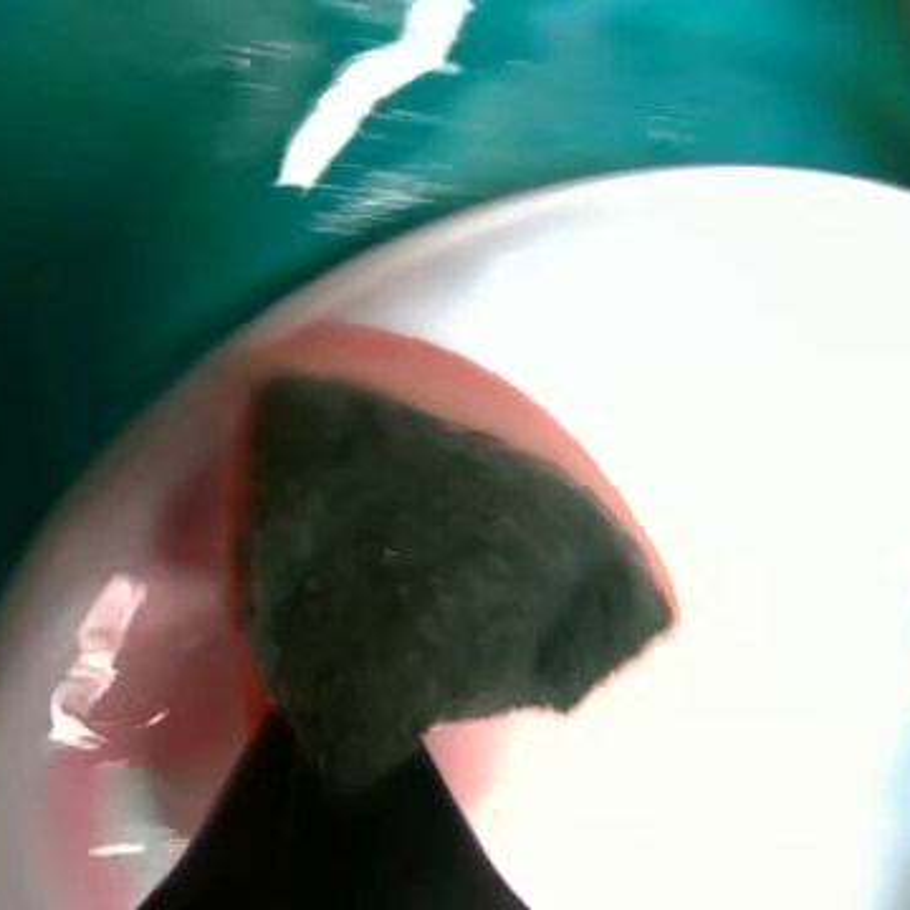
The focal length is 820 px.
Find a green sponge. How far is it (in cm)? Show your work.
Pixel: (451, 597)
Endpoints: (244, 614), (573, 483)
Apparent span = sqrt((573 - 244)^2 + (614 - 483)^2) = 354 px
True span: about 3.6 cm
Distance from the camera = focal length * true span / apparent span = 820 * 3.6 / 354 = 8.3 cm
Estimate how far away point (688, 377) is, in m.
0.11
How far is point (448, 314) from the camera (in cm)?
10.7
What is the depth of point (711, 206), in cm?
10.6
